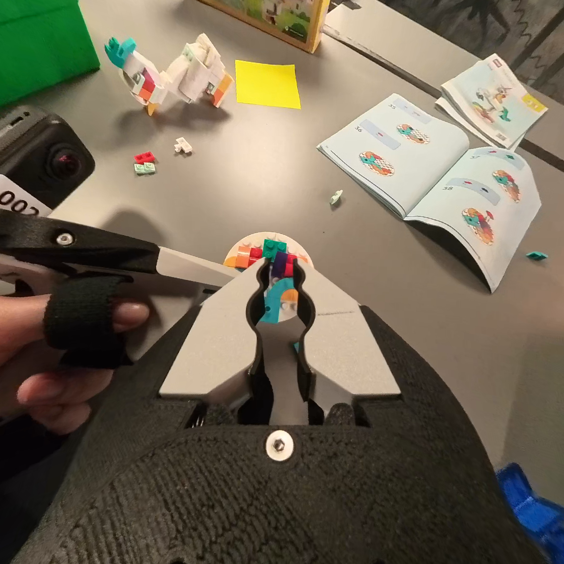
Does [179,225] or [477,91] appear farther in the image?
[477,91]

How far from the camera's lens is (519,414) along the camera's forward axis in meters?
0.200

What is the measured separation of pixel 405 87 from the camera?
0.341m

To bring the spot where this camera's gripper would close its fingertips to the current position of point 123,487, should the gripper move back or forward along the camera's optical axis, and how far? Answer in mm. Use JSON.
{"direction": "back", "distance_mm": 109}

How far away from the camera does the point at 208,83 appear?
24.5 cm

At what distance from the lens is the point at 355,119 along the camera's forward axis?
0.298 metres

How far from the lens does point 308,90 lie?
0.305 meters

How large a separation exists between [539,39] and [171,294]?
9.020 ft

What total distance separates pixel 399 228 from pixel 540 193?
8.90 inches

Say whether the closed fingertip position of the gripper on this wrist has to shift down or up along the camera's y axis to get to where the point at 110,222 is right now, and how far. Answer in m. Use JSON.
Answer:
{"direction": "up", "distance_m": 0.037}

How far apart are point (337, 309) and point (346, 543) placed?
0.214 ft

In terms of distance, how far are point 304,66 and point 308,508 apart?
43.5 centimetres

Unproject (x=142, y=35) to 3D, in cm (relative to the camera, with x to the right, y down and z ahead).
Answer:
(-17.0, -30.1, 28.9)

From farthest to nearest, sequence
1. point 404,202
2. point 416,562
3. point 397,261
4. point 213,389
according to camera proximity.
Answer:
point 404,202
point 397,261
point 213,389
point 416,562

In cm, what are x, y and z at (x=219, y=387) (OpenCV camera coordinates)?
(-1.7, 2.9, 6.5)

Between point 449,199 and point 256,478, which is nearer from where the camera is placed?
point 256,478

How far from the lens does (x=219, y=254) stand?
20.8 centimetres

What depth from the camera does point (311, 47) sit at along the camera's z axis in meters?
0.326

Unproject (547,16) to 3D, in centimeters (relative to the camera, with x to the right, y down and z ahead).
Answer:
(266.1, -265.2, 236.7)

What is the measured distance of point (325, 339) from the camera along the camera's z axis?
0.080 m

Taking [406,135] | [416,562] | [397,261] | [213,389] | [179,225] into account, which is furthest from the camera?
[406,135]

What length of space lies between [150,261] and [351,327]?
0.098 meters

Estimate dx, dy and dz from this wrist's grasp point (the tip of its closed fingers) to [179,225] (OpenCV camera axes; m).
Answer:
(-0.091, -0.037, 0.058)

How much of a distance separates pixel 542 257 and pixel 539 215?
0.072 m

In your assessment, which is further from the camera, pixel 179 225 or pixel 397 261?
pixel 397 261

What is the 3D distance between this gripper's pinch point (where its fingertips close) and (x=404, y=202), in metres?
0.184

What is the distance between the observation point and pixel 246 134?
26.2cm
